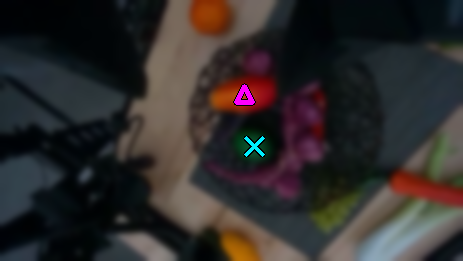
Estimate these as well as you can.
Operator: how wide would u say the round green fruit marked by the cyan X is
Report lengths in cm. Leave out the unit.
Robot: 8.9
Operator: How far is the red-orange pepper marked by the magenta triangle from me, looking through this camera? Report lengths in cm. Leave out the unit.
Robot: 38.5
